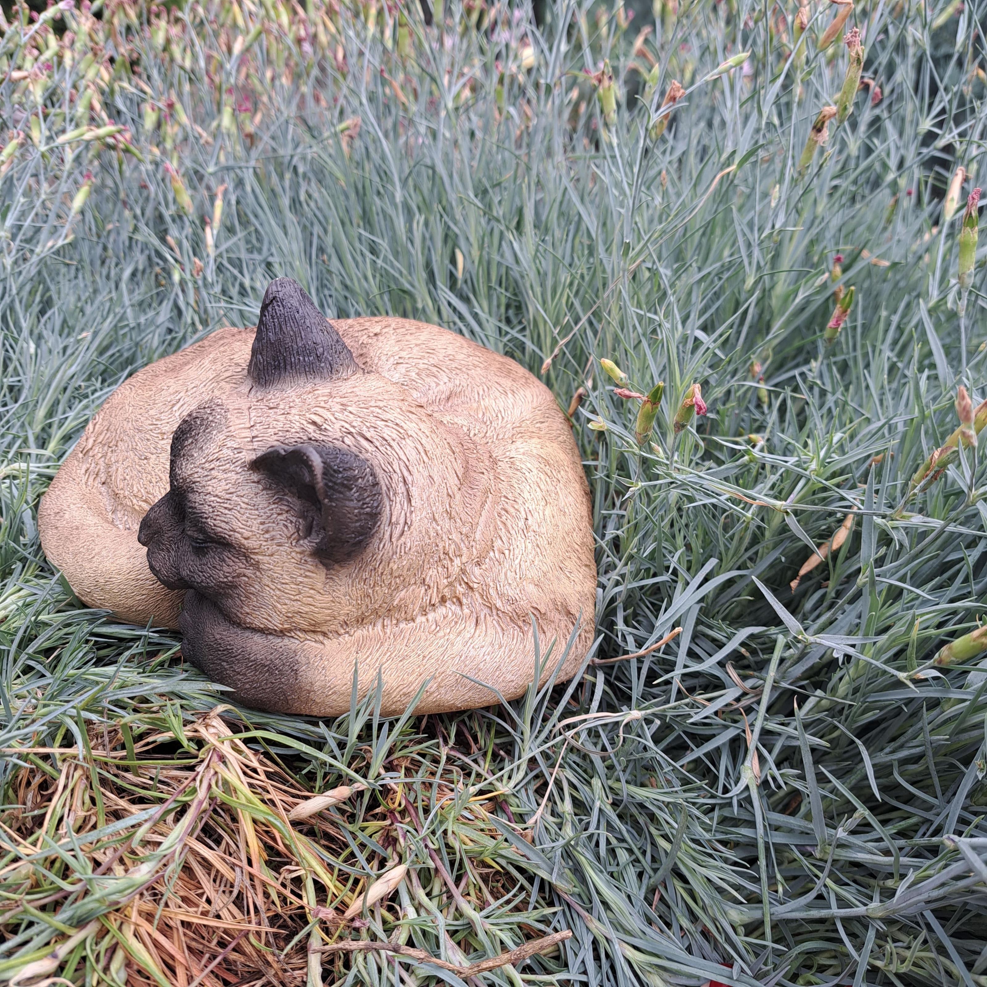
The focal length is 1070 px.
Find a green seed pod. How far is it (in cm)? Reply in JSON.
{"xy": [968, 241], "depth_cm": 34.5}
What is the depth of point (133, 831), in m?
0.328
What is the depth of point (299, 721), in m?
0.365
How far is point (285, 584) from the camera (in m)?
0.341
